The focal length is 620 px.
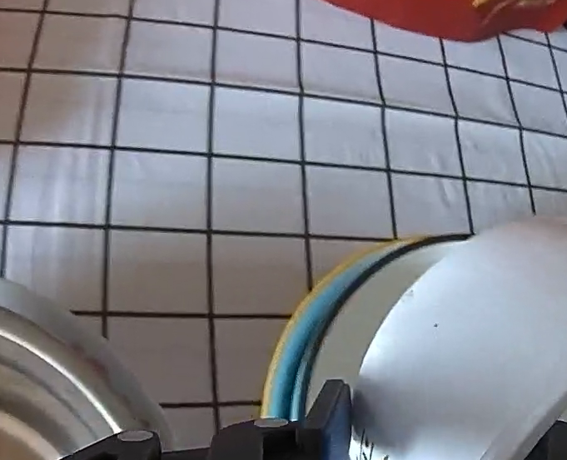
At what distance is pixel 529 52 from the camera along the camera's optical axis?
0.398 m

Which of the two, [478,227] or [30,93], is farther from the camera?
[478,227]

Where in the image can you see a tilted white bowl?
[517,354]

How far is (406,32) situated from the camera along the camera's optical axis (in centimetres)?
36.9

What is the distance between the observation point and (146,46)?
0.313m

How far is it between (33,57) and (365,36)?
0.190 metres

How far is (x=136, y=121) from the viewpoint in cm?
29.8

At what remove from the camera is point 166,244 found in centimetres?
28.3

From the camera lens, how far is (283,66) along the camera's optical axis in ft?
1.092

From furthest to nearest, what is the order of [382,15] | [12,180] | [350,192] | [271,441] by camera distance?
[382,15] → [350,192] → [12,180] → [271,441]

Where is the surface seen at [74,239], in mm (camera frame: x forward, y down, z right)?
(272, 4, -95)

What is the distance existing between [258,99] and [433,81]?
0.112 metres

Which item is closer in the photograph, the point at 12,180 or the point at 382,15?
the point at 12,180

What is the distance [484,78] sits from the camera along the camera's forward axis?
0.375 meters

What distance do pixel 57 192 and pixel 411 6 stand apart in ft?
0.728

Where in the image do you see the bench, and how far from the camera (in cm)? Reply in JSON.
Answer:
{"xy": [201, 130], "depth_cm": 30.7}

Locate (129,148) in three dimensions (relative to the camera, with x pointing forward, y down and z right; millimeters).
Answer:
(293, -39, -75)

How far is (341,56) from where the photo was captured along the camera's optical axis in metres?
0.347

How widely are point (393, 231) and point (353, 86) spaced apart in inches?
3.43
